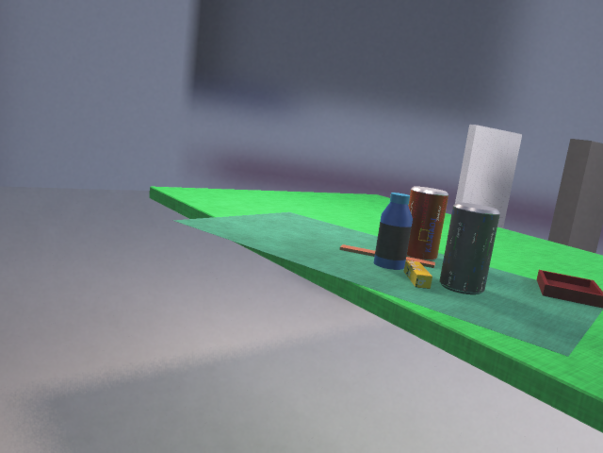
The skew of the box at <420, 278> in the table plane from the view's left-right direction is 89°.
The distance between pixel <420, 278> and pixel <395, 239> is 9cm.
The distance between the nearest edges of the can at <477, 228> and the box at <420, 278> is 2cm.
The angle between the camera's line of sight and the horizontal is 11°.
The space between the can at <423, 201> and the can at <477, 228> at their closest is 10cm.
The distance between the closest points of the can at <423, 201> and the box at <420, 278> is 8cm.
